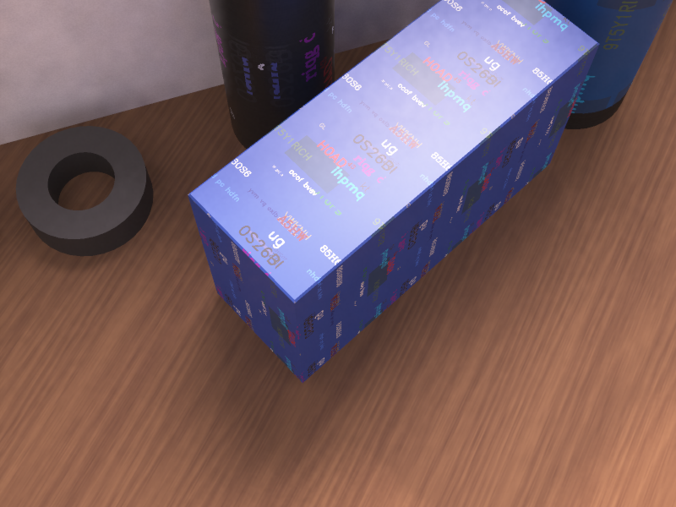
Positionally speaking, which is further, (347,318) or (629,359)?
(629,359)

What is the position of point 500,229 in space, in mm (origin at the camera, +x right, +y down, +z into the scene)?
(80, -12, 453)

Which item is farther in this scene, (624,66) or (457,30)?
(624,66)

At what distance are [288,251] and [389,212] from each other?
41mm

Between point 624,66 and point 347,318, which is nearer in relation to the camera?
point 347,318

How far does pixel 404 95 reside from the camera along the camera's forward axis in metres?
0.368

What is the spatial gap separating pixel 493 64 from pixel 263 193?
109 millimetres

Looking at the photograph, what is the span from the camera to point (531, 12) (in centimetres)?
38.6

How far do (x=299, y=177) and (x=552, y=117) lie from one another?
0.127 metres

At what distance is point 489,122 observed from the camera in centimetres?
36.3

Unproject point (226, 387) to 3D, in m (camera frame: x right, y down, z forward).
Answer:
(-0.050, 0.061, 0.419)

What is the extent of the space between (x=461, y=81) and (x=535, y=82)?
3.0 centimetres

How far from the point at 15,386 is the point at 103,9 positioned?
17.4 centimetres

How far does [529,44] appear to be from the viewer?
0.379 meters

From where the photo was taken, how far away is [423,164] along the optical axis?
35.5 cm

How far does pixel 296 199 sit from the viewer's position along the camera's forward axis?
0.348 meters

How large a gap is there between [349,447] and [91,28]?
222mm

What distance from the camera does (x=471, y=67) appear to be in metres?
0.374

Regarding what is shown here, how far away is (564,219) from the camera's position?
1.496 feet

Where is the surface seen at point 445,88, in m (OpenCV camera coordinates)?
(0.043, -0.066, 0.369)

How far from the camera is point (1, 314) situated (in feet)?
1.423
